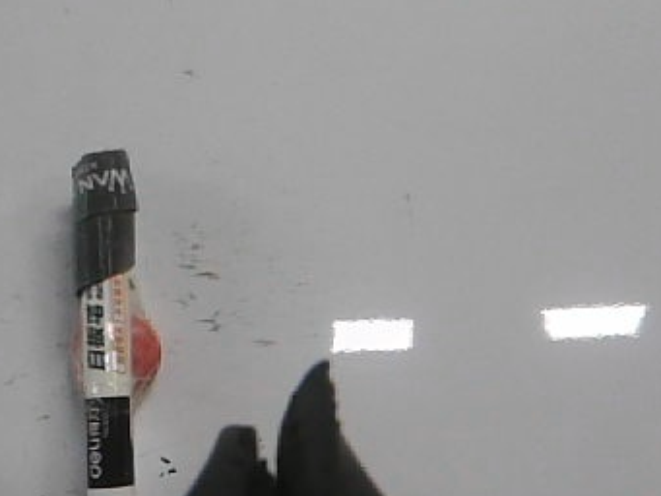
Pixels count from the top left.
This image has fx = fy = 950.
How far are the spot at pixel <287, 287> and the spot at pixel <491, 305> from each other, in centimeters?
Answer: 7.2 cm
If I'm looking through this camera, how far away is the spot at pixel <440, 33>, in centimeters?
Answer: 35.4 cm
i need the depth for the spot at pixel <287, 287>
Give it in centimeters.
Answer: 33.5 cm
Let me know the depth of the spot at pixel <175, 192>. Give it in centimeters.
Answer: 33.9 cm
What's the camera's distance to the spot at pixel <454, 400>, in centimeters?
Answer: 33.0 cm
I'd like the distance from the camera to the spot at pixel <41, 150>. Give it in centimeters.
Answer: 33.8 cm
